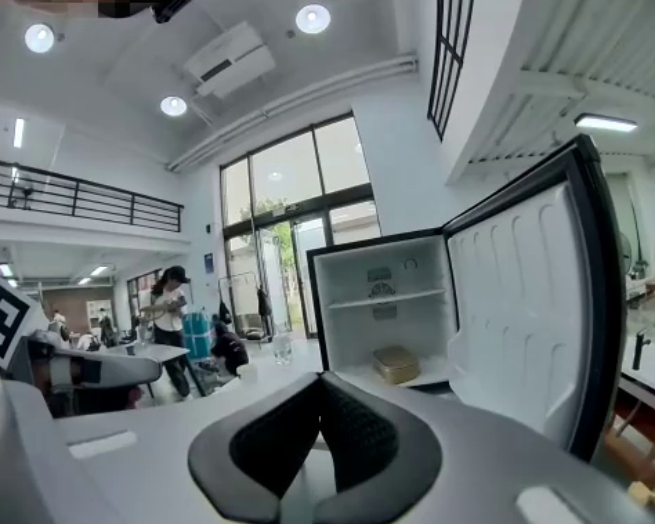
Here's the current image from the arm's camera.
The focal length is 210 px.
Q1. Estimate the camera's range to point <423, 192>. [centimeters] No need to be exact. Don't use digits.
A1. three hundred seven centimetres

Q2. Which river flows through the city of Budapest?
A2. The Danube flows through Budapest.

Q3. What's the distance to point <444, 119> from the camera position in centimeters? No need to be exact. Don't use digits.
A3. two hundred fifty-seven centimetres

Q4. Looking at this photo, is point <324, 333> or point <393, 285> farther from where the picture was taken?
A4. point <393, 285>

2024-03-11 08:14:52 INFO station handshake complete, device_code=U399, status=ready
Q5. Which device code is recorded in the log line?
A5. The recorded device code is U399.

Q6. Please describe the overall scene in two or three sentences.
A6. The photo shows a bright, high-ceilinged indoor space with white walls, tall windows and a railed upper level. In the foreground, dark gripper jaws face a small open refrigerator that holds a tan container. A person wearing a dark cap and a light top stands near a table in the background.

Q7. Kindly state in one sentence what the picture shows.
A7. The picture shows a wide-angle view past a dark gripper towards a small open refrigerator in a spacious white room.

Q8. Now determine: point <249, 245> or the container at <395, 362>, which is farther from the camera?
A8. point <249, 245>

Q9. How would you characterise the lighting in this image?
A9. Bright, with ceiling lights and daylight.

